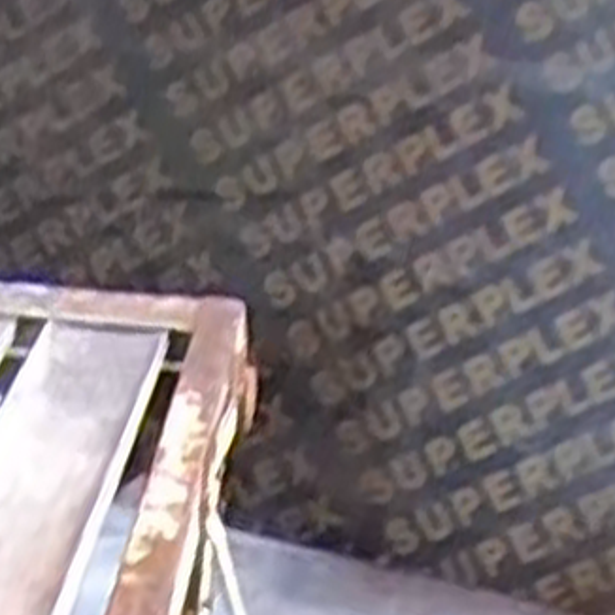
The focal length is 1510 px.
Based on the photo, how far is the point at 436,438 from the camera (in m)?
1.273

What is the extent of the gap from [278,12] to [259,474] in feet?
1.295

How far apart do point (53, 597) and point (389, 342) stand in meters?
0.782

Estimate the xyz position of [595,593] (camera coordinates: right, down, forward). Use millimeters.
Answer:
(239, 238, 1264)

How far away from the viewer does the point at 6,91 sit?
135.5cm

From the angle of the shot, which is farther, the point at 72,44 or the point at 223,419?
the point at 72,44

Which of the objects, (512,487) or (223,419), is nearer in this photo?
(223,419)

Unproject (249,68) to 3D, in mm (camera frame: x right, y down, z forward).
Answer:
(-48, -200, 1263)

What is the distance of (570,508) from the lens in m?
1.257

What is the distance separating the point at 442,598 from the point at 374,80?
438 mm

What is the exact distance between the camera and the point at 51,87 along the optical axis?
4.373ft

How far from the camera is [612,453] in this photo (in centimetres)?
124.9

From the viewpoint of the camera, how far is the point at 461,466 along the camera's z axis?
126.5cm

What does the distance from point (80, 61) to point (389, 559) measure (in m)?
0.509

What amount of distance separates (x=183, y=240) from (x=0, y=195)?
0.169 metres

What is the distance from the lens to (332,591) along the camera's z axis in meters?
1.282

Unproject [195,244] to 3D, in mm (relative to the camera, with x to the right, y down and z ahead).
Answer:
(-99, -55, 1320)

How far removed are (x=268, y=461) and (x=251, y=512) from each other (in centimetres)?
4.8

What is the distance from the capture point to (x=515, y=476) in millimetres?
1261

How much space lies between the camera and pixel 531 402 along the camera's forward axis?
124.6 cm
